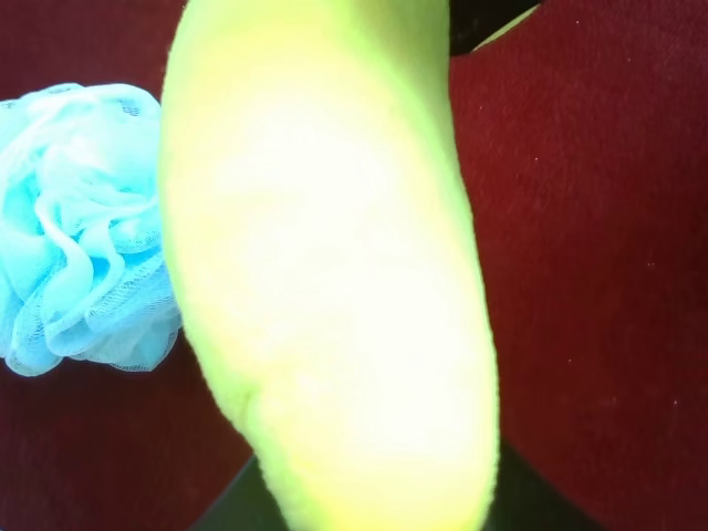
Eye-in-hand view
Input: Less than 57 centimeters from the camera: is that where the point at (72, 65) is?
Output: yep
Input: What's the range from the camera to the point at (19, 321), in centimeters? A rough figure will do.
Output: Somewhere near 27 centimeters.
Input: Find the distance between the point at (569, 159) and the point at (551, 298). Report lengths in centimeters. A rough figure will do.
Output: It comes to 7 centimeters.
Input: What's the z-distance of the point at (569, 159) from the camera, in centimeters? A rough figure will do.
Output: That's 35 centimeters.
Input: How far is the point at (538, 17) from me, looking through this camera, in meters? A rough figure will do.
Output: 0.36 meters, roughly.
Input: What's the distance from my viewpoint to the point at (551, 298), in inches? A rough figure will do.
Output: Its depth is about 14 inches.
